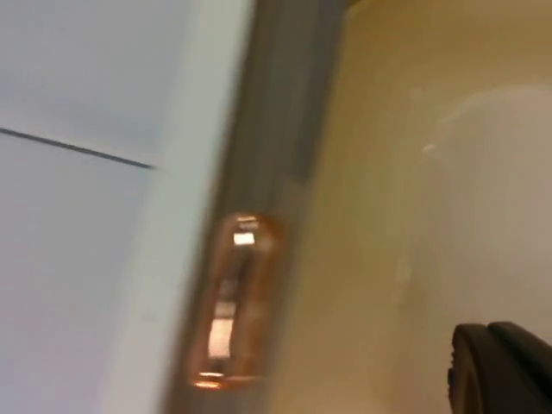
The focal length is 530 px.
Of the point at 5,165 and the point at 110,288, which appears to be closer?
the point at 5,165

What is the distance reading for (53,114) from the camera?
0.35 metres

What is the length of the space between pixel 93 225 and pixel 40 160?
63mm

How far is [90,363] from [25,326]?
0.226 feet

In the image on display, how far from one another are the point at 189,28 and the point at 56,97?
0.11m

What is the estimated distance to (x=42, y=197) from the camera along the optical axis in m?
0.37

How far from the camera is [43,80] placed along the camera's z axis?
0.34 metres

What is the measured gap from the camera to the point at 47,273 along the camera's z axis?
0.39m

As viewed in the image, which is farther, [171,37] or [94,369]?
[94,369]

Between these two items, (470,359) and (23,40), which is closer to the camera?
(470,359)

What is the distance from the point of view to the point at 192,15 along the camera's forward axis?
382 mm

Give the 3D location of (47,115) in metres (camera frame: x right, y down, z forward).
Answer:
(-0.151, -0.066, 0.348)

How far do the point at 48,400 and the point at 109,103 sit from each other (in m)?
0.24

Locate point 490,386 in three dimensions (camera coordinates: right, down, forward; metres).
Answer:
(0.047, 0.038, 0.120)

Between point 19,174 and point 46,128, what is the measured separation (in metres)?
0.04

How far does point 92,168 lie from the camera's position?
15.00 inches

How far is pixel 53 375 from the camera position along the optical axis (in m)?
0.42

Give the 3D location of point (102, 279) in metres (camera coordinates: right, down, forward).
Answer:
(-0.139, 0.049, 0.417)

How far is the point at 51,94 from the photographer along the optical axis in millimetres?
344

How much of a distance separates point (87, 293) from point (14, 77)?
0.556 ft

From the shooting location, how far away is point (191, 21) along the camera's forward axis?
1.258ft

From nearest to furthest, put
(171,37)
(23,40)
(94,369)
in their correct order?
(23,40)
(171,37)
(94,369)

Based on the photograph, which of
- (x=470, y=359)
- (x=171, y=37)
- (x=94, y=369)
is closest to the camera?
(x=470, y=359)
